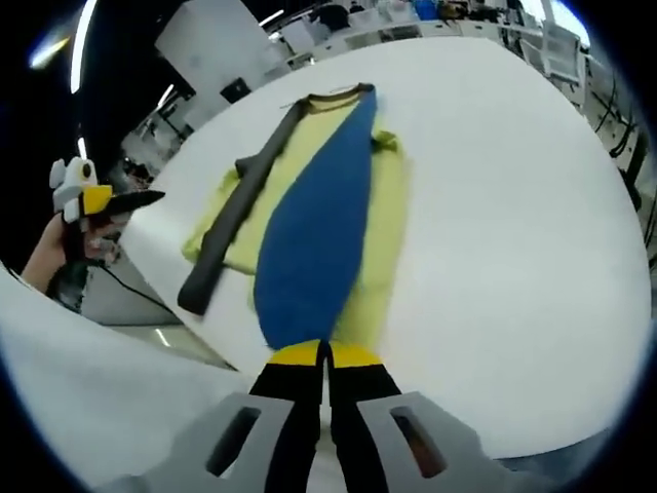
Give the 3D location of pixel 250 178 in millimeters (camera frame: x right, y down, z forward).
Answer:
(-114, -106, 311)

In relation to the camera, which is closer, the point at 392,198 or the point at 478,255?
the point at 478,255

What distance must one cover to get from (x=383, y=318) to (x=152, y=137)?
286.60 inches

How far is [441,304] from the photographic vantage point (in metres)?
0.136

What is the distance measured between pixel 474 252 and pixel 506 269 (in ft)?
0.101

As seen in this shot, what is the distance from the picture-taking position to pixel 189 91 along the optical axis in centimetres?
235.6

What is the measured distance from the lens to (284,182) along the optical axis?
11.35 inches

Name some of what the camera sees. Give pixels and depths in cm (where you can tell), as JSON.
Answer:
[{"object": "table", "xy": [493, 236], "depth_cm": 13.6}, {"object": "dark cable", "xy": [123, 285]}, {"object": "grey sleeve", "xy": [231, 221], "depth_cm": 27.8}, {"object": "blue sleeve", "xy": [308, 247], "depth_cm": 19.0}]

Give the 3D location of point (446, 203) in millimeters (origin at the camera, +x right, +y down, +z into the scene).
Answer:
(108, -38, 171)

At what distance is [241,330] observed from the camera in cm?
20.5

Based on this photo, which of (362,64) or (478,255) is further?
(362,64)

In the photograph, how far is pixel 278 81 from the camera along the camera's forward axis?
893 millimetres

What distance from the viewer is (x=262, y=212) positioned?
279 millimetres

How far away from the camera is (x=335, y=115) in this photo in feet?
1.112

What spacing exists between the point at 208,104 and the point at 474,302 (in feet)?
8.544

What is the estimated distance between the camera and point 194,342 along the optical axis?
0.812 feet

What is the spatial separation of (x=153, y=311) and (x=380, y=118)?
1.642 feet

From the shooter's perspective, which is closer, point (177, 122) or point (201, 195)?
point (201, 195)
